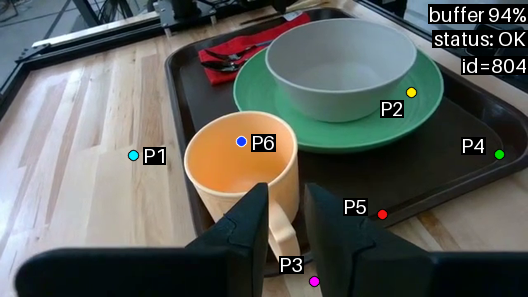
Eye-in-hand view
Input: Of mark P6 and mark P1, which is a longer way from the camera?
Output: mark P1
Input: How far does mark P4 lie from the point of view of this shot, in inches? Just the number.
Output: 10.9
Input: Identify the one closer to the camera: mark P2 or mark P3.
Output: mark P3
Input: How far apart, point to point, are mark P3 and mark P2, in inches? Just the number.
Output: 10.4
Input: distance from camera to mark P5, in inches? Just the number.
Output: 9.8
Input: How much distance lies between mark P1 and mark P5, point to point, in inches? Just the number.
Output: 12.2
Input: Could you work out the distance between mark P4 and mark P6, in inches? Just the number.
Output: 10.6
